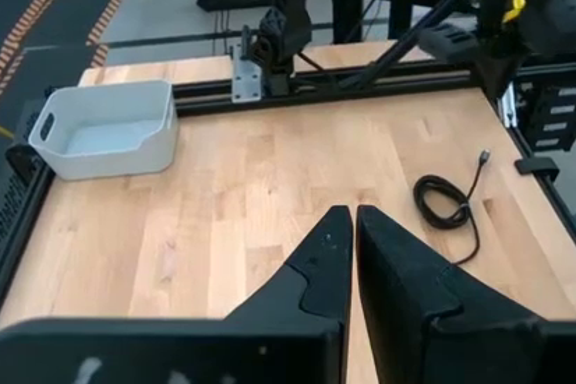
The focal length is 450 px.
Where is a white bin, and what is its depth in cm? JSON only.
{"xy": [105, 131], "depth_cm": 74.5}
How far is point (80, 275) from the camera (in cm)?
56.9
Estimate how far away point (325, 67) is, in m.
0.862
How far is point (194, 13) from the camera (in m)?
2.762
